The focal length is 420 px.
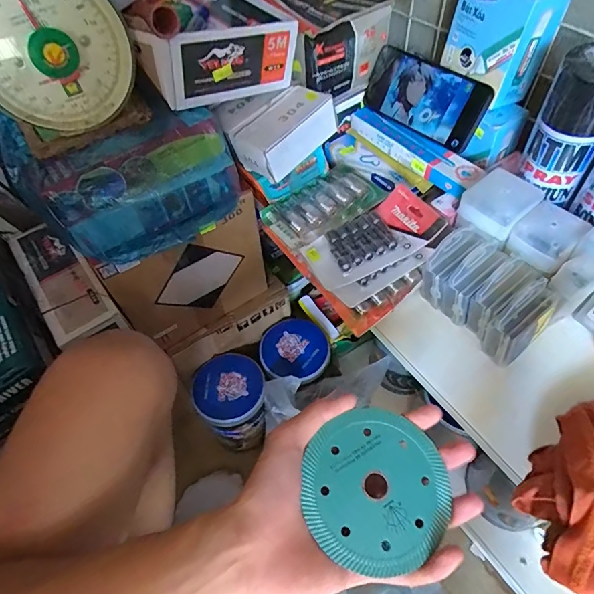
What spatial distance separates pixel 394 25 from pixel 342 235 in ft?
1.199

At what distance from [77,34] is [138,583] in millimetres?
449

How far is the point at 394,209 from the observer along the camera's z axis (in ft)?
1.597

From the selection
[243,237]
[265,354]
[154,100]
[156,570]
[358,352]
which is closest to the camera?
[156,570]

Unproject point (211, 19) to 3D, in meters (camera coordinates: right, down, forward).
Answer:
(-0.108, -0.350, 0.530)

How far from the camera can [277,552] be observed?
0.249 m

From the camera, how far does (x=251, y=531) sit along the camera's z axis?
0.254 metres

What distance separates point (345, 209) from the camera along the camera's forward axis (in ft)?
1.639

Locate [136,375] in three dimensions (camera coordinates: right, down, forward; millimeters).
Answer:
(-127, 62, 333)

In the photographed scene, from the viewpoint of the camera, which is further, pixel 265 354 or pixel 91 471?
pixel 265 354

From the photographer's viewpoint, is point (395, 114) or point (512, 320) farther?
point (395, 114)

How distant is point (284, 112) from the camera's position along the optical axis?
49.6cm

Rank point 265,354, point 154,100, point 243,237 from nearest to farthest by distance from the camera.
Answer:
point 154,100, point 243,237, point 265,354

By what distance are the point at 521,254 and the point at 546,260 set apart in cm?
2.3

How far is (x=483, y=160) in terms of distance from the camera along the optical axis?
0.504 m

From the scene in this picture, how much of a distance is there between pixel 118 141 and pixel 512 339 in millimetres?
441

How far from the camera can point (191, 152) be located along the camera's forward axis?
46.0 centimetres

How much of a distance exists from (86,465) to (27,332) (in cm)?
26.6

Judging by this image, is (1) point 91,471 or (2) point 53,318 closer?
(1) point 91,471

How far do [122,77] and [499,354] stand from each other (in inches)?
18.68

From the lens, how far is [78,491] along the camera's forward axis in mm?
309

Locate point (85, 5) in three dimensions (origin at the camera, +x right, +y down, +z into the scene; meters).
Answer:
(-0.195, -0.269, 0.388)

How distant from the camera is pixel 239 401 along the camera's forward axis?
64.9 cm
